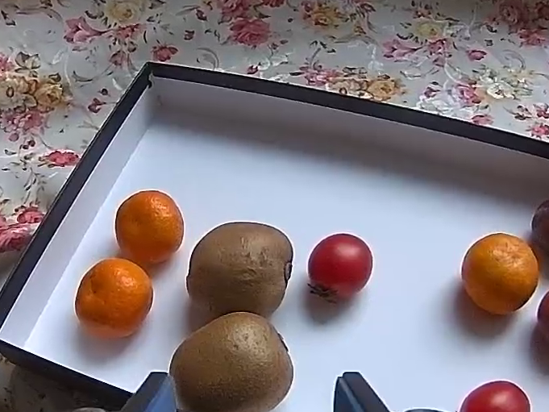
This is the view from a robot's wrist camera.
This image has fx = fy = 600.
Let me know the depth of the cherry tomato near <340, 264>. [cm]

30.2 centimeters

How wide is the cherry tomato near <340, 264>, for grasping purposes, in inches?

1.3 inches

